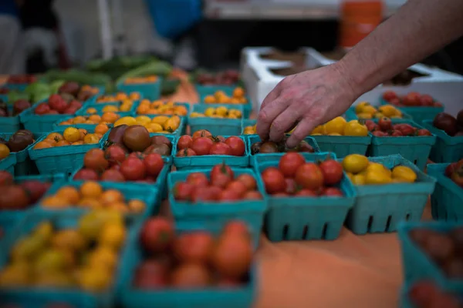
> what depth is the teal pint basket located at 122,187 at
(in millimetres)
It's 526 millimetres away.
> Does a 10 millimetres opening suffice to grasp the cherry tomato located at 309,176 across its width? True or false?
False.
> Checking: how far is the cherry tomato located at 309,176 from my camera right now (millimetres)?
Maybe 532 millimetres.
